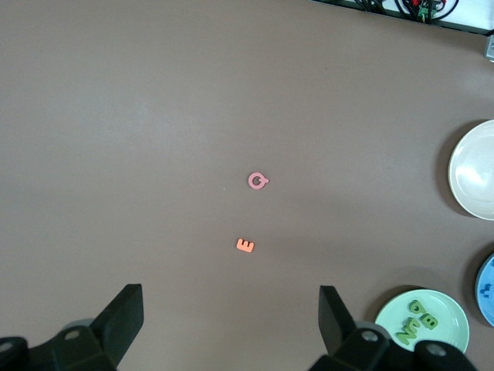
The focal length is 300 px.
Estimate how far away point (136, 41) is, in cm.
56.6
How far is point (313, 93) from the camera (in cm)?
58.0
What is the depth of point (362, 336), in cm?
10.5
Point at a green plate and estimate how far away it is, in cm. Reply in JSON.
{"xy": [452, 334], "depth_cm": 62.0}
